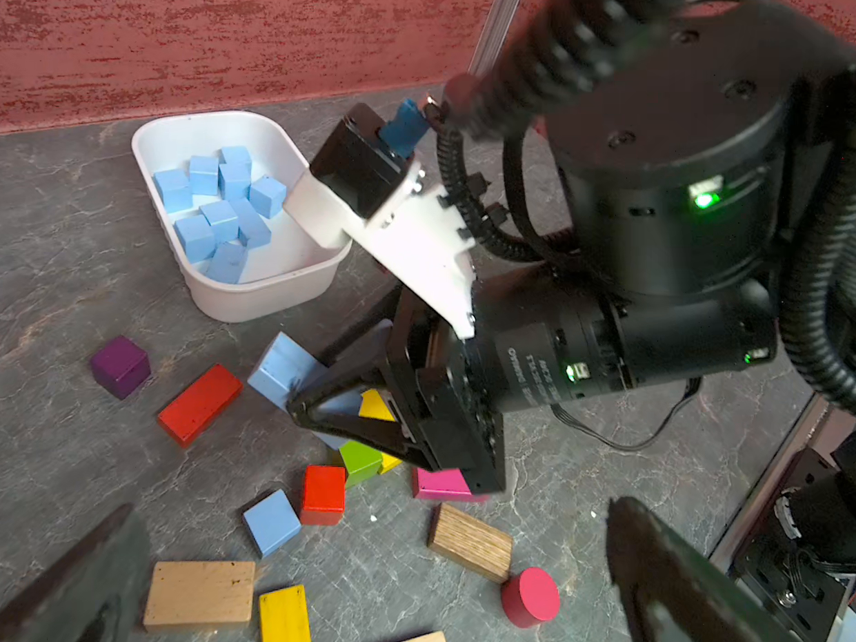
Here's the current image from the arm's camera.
Query: To bring the brown block near column 476, row 546 into the middle of the view after focusing on the small blue block near column 274, row 523, should I tell the operator to pan right or left?
Result: right
Query: Suppose a detector swapped the horizontal pixel positions of the brown block near column 476, row 546 and the small blue block near column 274, row 523, with x growing rightward. Would the x-value it gives the small blue block near column 274, row 523 be too small or too large?
Result: too large
